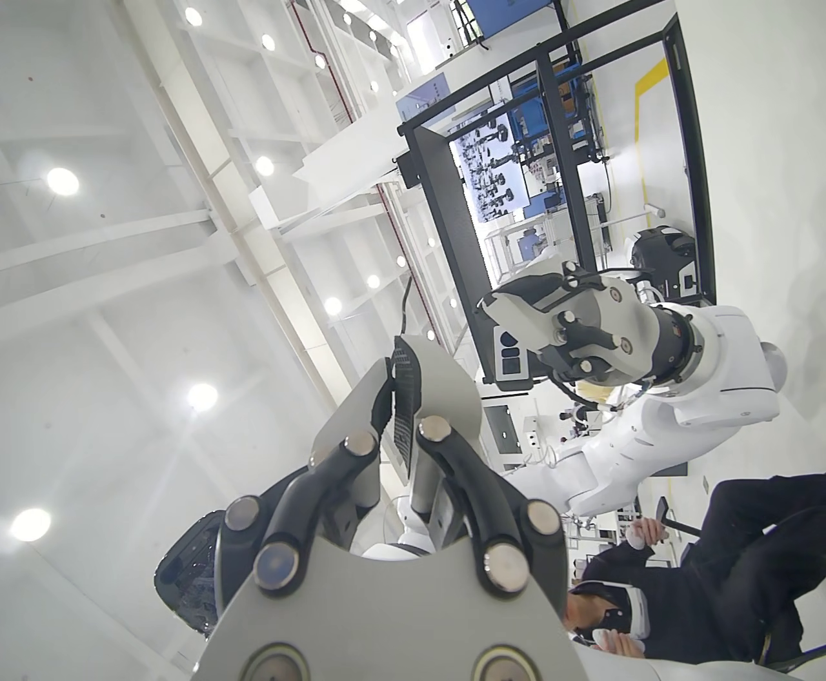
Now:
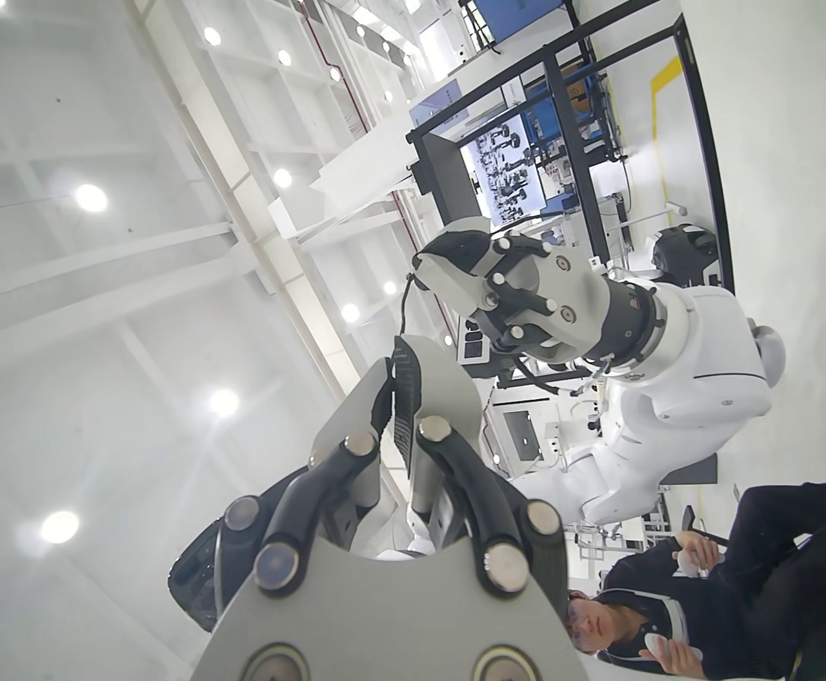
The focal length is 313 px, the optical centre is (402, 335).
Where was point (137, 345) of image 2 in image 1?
[110, 337]
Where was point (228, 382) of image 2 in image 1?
[206, 376]
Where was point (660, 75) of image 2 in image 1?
[644, 78]
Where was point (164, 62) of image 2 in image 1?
[142, 42]
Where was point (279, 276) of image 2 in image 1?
[260, 267]
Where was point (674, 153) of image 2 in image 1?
[655, 155]
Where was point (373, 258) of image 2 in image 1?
[357, 251]
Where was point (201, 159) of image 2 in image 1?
[179, 144]
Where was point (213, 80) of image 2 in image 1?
[193, 63]
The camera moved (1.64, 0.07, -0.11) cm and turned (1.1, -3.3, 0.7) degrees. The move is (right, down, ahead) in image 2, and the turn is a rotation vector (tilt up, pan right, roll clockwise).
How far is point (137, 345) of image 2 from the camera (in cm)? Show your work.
Match in image 1: (110, 337)
Lens distortion: too large to triangulate
Estimated depth ≈ 238.3 cm
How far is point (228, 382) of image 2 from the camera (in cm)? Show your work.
Match in image 1: (206, 376)
Lens distortion: small
Corrected for the turn = (206, 376) rotated by (-1.1, 3.3, -0.7) degrees = (230, 383)
Disparity in x = 230 - 228 = 2 px, too small to triangulate
Estimated depth ≈ 278.4 cm
